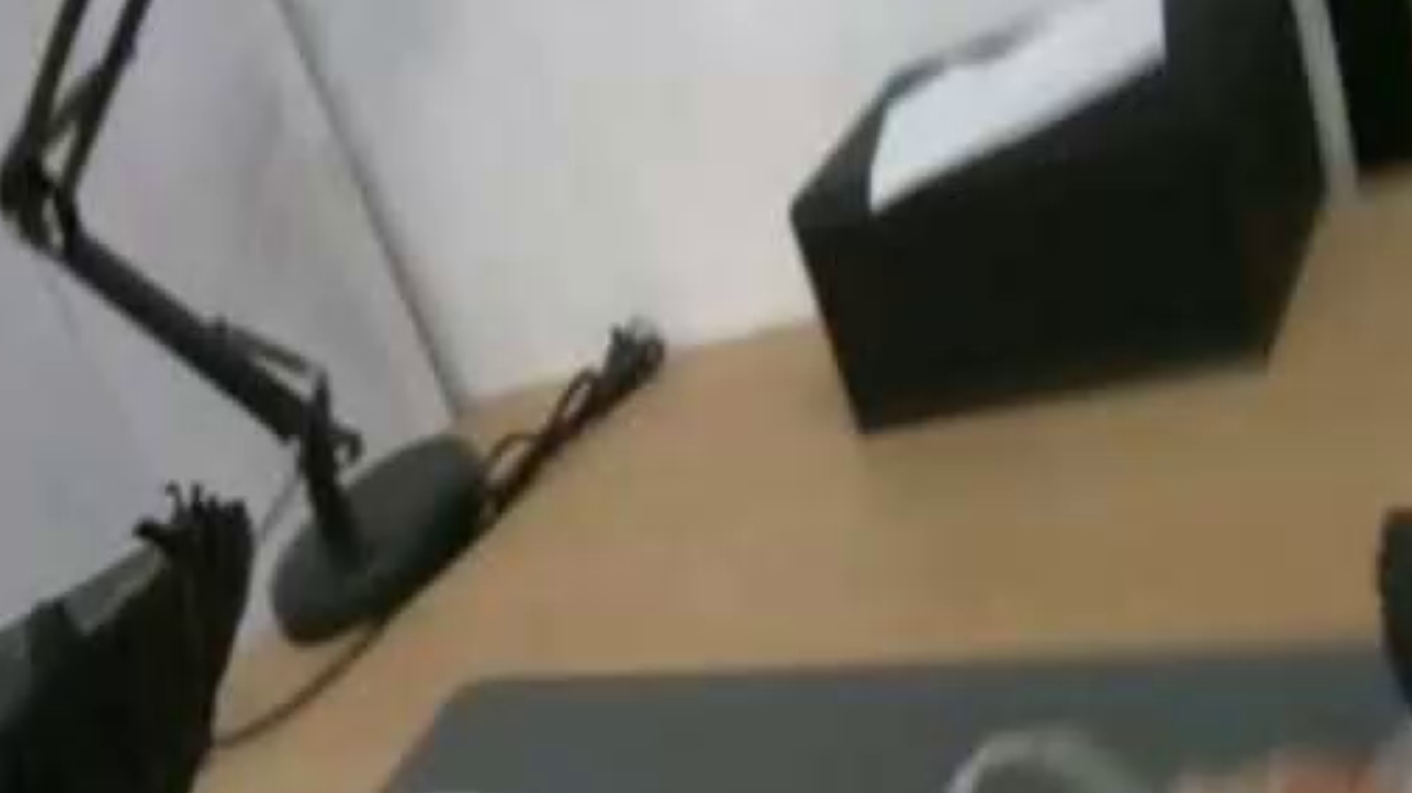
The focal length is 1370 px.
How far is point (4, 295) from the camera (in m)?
1.13
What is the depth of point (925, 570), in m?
0.57
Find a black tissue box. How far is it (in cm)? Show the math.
Pixel: (1119, 242)
Edge pixels: (812, 287), (1317, 136)
Apparent size = sqrt((1317 - 812)^2 + (287 - 136)^2) = 527 px
True size ≈ 23.1 cm
Depth = focal length * true size / apparent size = 1370 * 23.1 / 527 = 60.1 cm
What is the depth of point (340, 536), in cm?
86.3
